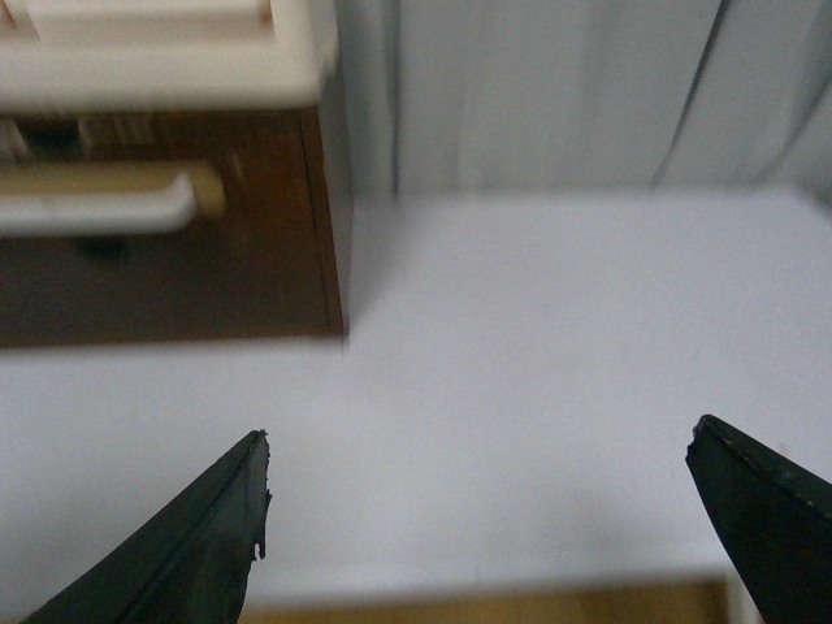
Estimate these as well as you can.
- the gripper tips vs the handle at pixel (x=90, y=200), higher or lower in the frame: lower
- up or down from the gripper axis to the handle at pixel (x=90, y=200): down
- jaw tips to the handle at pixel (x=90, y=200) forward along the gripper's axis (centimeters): 25.1
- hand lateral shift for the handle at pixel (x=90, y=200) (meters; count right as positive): -0.221
